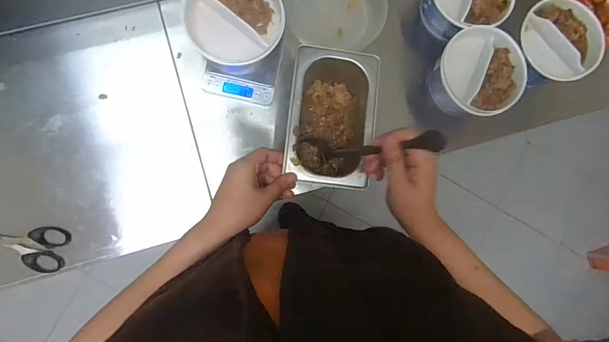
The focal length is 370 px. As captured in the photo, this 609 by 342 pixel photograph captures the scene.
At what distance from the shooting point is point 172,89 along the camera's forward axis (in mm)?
550

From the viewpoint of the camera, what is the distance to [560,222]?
4.951 ft

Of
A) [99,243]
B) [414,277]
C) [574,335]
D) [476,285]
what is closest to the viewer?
[414,277]

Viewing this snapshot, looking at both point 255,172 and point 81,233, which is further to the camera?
point 81,233

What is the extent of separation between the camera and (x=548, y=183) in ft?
4.829

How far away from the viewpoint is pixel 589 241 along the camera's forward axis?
148.2cm

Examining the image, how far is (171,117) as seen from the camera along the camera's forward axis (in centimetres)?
55.1

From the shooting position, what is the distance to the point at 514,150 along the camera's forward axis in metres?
1.464

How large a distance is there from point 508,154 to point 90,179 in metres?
1.447

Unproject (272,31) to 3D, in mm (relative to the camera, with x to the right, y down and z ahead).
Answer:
(-42, -189, 502)

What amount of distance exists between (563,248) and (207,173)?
157.6 cm

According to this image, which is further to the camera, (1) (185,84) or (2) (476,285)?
(1) (185,84)

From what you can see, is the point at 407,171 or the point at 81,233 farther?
the point at 81,233

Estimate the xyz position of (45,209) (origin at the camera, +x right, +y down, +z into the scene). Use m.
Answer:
(-0.358, 0.053, 0.518)

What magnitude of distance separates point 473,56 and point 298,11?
0.902ft

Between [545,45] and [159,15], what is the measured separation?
22.98 inches

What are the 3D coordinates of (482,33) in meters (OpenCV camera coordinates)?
(0.261, -0.202, 0.540)

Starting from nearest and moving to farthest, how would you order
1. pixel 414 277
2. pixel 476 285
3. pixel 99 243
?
pixel 414 277 < pixel 476 285 < pixel 99 243

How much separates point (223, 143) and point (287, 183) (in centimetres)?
15.6

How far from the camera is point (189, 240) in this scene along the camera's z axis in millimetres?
384

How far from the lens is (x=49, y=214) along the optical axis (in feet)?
1.699

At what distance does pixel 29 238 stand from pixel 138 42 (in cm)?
31.1

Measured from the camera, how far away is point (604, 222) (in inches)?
57.09
